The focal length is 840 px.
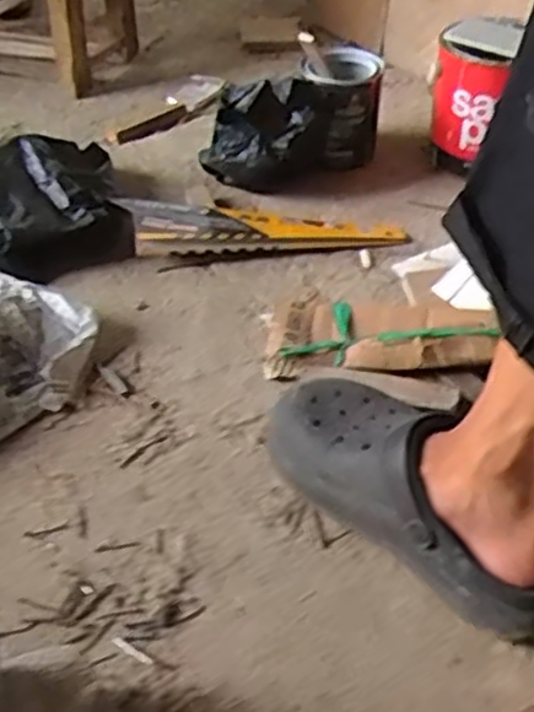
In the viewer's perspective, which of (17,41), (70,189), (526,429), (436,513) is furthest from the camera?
(17,41)

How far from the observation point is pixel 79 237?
3.002 ft

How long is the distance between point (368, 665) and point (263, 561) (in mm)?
113

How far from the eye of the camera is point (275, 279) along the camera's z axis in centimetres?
92.4

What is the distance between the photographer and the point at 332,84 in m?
1.01

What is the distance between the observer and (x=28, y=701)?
501mm

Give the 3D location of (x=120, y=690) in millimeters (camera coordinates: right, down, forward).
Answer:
(-101, 230, 584)

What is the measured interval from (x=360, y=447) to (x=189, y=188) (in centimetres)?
51.3

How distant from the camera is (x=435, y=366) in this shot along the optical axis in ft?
2.56

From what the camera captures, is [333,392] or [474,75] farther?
[474,75]

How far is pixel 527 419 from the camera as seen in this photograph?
1.787ft

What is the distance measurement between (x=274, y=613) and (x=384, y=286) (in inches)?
16.13

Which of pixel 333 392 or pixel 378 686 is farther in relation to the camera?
pixel 333 392

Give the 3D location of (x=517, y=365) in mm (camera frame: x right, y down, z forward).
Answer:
(161, 6, 541)

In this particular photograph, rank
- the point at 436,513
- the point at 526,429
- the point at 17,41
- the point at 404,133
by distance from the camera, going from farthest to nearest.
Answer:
the point at 17,41, the point at 404,133, the point at 436,513, the point at 526,429

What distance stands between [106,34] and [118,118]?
25.4 cm

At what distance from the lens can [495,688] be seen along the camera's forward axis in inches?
23.01

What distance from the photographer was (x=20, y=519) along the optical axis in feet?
2.24

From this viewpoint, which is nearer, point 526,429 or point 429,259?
point 526,429

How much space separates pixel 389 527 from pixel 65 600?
0.25 meters

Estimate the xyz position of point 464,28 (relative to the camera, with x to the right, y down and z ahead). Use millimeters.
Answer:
(246, -407, 1035)

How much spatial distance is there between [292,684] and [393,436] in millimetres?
188

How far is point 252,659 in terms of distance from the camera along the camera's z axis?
59.8 cm
